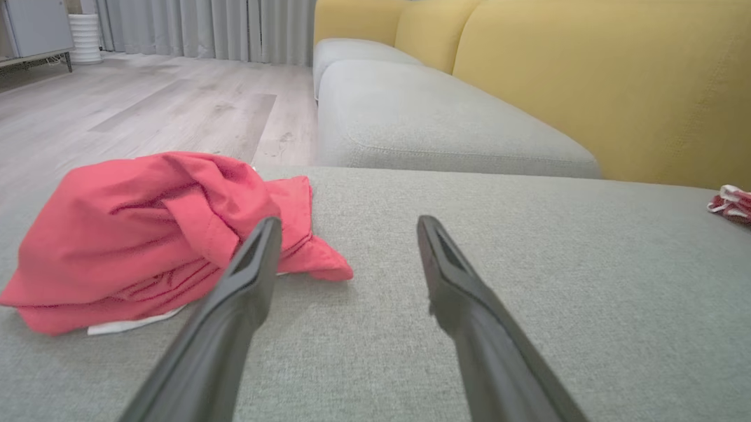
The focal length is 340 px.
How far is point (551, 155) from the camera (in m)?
0.670
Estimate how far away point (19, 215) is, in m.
0.299
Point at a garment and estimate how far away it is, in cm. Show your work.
Location: (157, 234)
Edge pixels: (144, 156), (180, 310)
Apparent size = √((180 − 144)² + (310 − 156)²) = 158 px
Physical size ≈ 9.2 cm
Depth = focal length × physical size ÷ apparent size = 340 × 9.2 ÷ 158 = 19.8 cm
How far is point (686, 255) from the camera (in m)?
0.297
